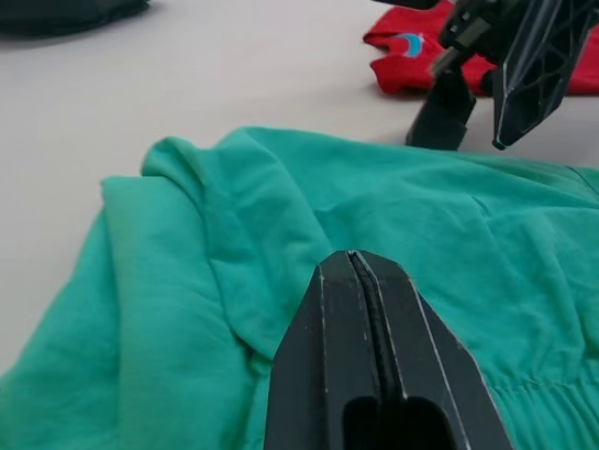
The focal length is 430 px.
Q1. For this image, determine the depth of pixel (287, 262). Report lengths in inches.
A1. 5.8

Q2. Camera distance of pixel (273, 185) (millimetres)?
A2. 166

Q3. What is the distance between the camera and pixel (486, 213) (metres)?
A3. 0.170

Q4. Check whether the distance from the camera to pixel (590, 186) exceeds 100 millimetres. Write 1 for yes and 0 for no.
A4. 1

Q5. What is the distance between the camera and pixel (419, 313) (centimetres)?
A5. 7.0

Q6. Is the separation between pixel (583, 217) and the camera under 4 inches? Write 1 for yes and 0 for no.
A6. 0

